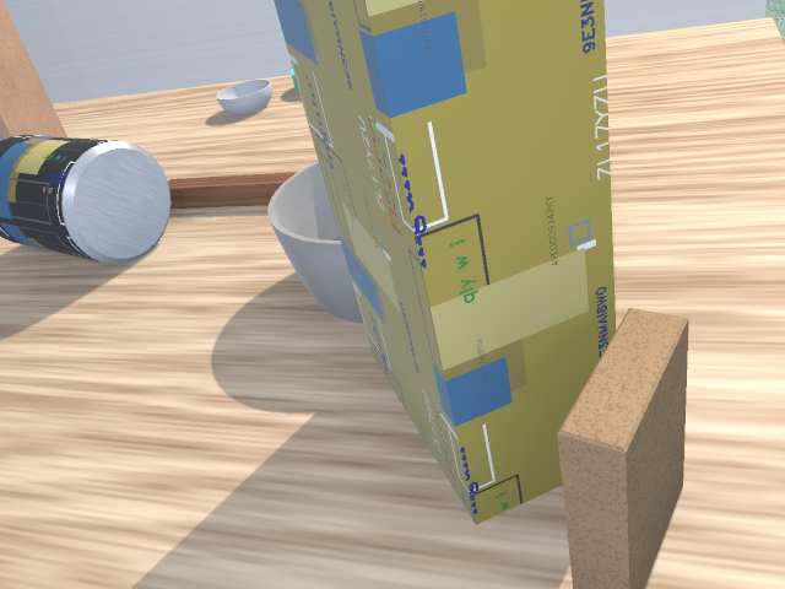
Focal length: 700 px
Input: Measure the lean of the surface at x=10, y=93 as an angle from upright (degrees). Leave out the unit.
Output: 0
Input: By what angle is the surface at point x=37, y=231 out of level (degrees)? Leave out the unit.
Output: 85
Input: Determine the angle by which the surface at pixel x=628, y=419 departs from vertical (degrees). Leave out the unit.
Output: 89
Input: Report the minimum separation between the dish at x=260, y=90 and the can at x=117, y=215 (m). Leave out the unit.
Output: 0.18
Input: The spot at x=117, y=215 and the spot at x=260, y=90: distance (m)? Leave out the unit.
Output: 0.30
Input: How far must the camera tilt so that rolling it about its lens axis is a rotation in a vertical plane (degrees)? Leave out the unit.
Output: 33
